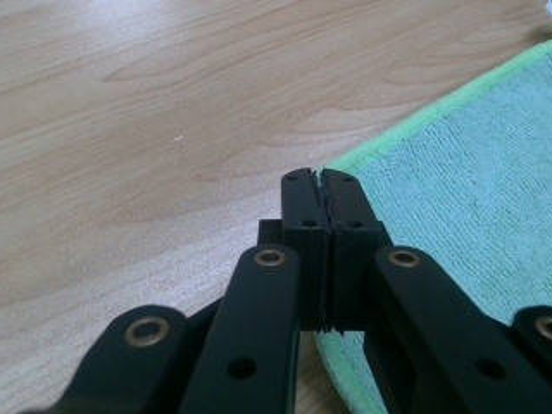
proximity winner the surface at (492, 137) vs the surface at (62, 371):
The surface at (62, 371)
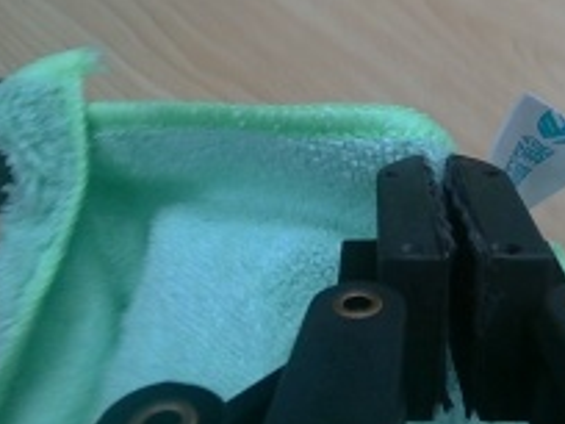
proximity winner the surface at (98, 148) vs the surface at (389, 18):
The surface at (98, 148)
